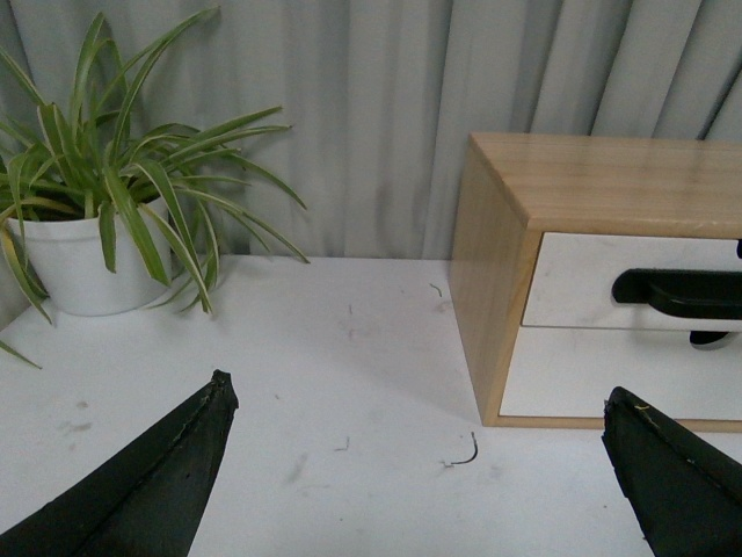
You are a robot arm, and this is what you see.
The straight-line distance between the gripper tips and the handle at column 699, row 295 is 31.5 centimetres.
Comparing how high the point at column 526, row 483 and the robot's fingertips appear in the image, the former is lower.
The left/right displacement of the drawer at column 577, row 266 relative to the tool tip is 14.1 centimetres right.
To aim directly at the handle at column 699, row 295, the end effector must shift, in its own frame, down.
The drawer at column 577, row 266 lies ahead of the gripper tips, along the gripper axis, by 21.8 centimetres.
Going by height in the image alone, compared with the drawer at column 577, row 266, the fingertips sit lower.
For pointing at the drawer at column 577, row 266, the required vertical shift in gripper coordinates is down.
